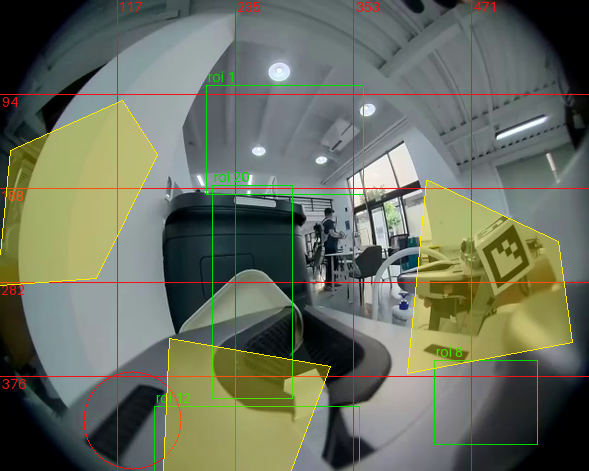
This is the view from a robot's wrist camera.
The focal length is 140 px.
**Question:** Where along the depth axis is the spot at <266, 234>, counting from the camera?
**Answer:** 0.47m.

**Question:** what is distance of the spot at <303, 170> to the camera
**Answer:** 6.16m.

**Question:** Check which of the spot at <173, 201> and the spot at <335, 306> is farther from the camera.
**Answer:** The spot at <335, 306>.

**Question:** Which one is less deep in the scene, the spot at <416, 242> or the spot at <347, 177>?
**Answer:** The spot at <416, 242>.

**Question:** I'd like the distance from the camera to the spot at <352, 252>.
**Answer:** 1.92m.

